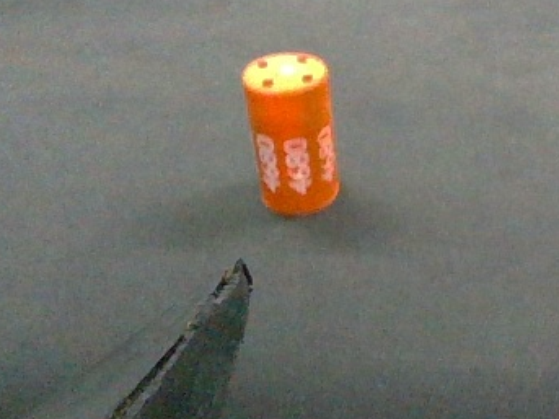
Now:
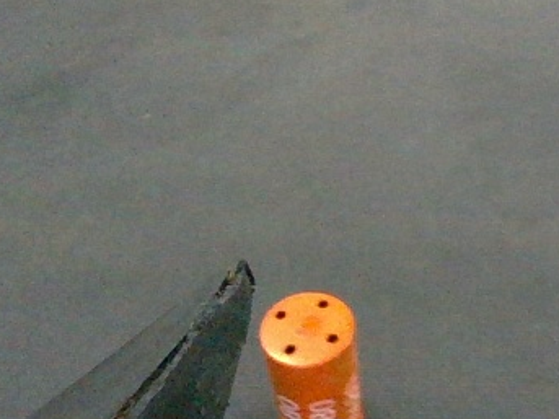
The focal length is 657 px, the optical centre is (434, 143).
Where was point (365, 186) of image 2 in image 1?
[363, 47]
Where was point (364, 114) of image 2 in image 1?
[369, 3]
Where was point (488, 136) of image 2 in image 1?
[485, 19]
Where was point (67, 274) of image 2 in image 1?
[81, 93]
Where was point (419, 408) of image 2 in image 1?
[392, 184]
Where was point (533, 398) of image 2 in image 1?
[501, 182]
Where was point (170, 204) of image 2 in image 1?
[180, 53]
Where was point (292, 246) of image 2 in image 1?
hidden
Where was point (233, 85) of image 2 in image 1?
out of view
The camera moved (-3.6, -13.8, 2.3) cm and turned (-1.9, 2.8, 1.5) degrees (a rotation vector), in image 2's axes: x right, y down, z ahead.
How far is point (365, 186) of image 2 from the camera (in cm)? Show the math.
In image 1: (363, 47)
Lens distortion: small
Without the rotation = (363, 47) rotated by (1.9, -2.8, -1.5) degrees = (327, 26)
Disparity in y = 26 - 186 = -160 px
Pixels from centre = 26 - 143 = -117 px
Depth = (focal length * move down - pixels from centre * move ahead) / disparity = (657 * (-13.8) - (-117) * 2.3) / (-160) = (-9066.6 - (-269.1)) / (-160) = -8797.5 / (-160) = 55.0 cm
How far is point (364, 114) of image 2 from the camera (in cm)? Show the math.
In image 1: (369, 3)
Lens distortion: small
Without the rotation = (369, 3) rotated by (1.9, -2.8, -1.5) degrees = (332, -19)
Disparity in y = -19 - 114 = -133 px
Pixels from centre = -19 - 143 = -162 px
Depth = (focal length * move down - pixels from centre * move ahead) / disparity = (657 * (-13.8) - (-162) * 2.3) / (-133) = (-9066.6 - (-372.6)) / (-133) = -8694 / (-133) = 65.4 cm
